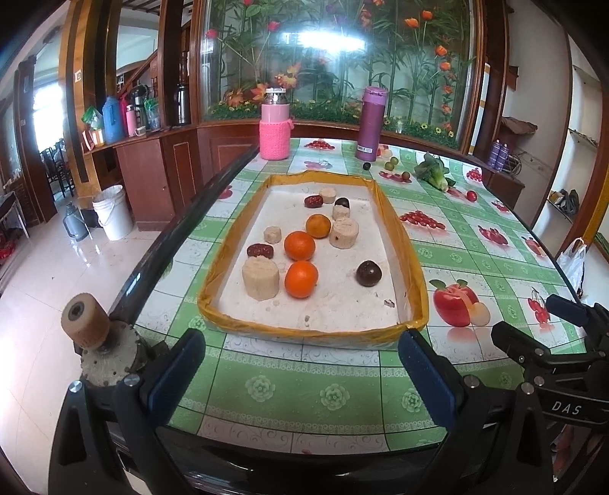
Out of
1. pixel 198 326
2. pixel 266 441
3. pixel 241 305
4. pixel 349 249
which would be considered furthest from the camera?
pixel 349 249

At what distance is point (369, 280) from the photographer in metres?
0.233

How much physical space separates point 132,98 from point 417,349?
2.005 m

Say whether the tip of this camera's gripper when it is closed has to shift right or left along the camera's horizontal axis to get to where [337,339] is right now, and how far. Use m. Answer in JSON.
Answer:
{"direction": "right", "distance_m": 0.026}

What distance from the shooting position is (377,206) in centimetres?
34.4

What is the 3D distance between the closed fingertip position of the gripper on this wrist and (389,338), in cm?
7.9

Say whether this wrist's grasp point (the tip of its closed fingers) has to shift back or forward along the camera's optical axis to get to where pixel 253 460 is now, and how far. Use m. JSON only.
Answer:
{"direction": "back", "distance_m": 0.019}

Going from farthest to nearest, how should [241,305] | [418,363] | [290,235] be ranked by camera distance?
[290,235], [241,305], [418,363]

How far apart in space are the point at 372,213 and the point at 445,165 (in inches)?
20.90

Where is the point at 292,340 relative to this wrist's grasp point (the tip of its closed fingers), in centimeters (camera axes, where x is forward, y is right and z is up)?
(5.6, -0.7, -3.0)

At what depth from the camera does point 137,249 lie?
137.8cm

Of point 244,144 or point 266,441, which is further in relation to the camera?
point 244,144

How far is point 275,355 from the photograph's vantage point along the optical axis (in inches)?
7.16

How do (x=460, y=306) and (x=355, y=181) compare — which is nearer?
(x=460, y=306)

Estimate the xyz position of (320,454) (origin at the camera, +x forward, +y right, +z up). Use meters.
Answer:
(0.119, 0.013, -0.129)

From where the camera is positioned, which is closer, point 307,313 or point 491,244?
point 307,313

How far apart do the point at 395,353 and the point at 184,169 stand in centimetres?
157.4

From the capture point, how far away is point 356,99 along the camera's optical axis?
3.782ft

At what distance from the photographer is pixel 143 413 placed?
1.87 inches

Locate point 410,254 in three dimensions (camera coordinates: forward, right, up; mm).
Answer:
(217, 110, 8)

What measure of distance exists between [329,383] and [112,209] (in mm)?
1865

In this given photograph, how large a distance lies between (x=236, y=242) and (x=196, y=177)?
4.684 ft

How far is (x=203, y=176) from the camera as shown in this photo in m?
1.431

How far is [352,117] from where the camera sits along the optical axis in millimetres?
1198

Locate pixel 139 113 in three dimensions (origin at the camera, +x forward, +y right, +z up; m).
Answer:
(1.108, -1.147, 1.061)

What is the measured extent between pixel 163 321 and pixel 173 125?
1.574 meters

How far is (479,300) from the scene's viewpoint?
0.770 feet
